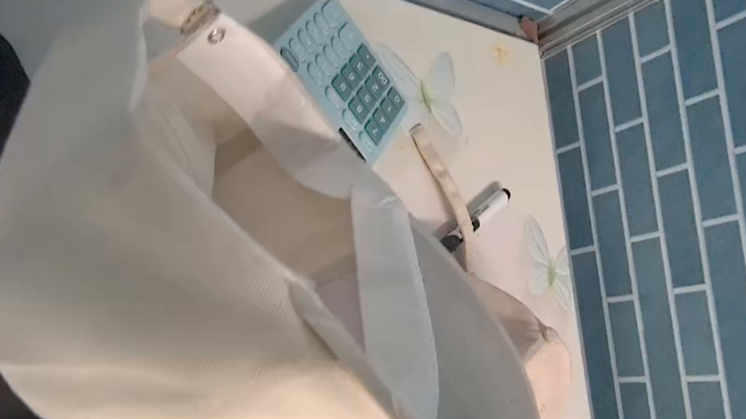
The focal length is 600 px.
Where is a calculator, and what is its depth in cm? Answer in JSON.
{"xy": [323, 49], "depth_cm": 49.2}
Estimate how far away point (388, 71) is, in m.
0.548
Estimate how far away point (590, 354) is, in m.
0.766
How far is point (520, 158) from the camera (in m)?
0.683
